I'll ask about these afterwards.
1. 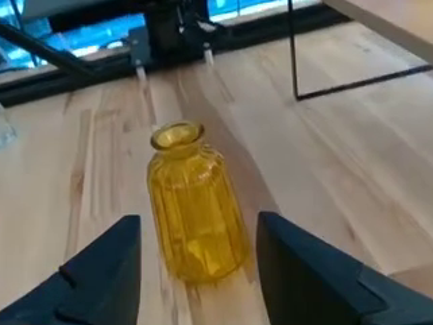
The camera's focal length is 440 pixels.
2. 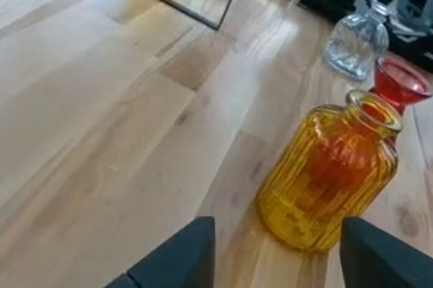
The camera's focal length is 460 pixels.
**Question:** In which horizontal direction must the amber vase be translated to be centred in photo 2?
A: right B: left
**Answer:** B

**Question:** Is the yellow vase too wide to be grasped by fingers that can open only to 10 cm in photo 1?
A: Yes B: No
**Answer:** B

